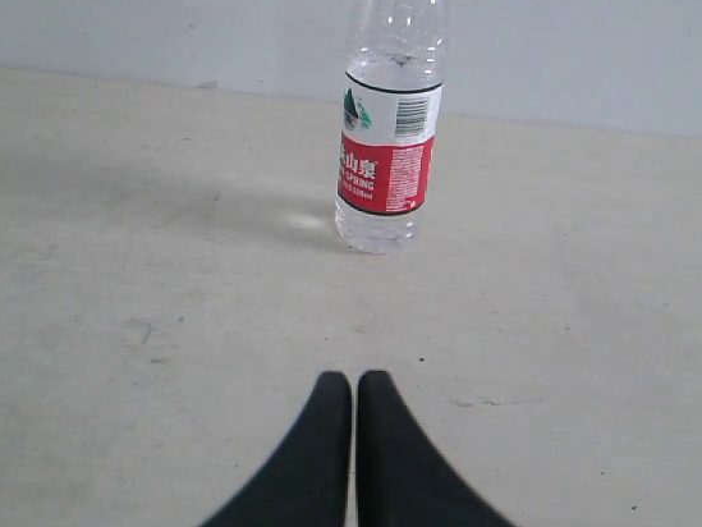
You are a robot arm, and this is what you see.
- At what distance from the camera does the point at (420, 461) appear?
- 8.5 cm
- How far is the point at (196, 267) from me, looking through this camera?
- 42.6 cm
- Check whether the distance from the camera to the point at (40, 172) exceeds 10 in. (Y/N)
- Y
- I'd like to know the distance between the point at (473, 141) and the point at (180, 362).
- 36.8 cm
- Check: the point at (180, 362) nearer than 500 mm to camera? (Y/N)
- Y
